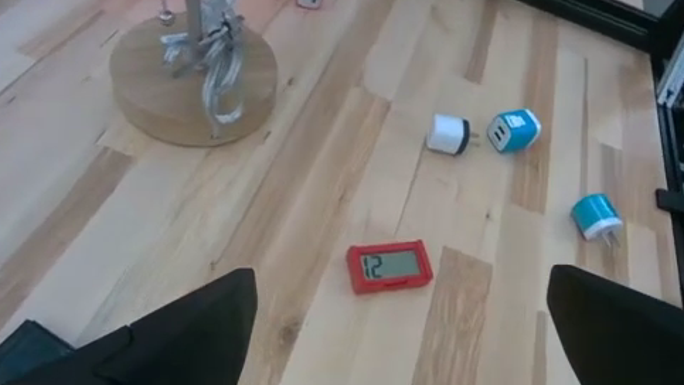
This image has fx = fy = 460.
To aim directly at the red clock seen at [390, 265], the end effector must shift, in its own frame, down.
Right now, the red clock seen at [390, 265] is 258 mm from the gripper tips.
